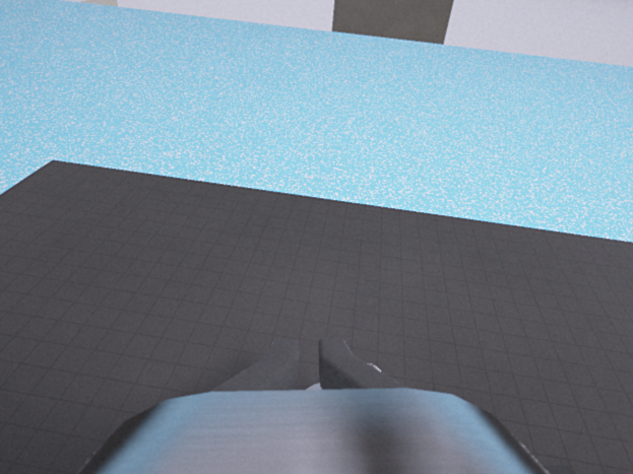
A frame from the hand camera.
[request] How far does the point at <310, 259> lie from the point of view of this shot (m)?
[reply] 0.243 meters
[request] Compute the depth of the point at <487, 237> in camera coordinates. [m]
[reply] 0.277 meters
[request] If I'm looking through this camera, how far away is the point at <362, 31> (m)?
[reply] 1.812 meters
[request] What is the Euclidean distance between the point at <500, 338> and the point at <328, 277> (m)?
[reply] 0.090 meters
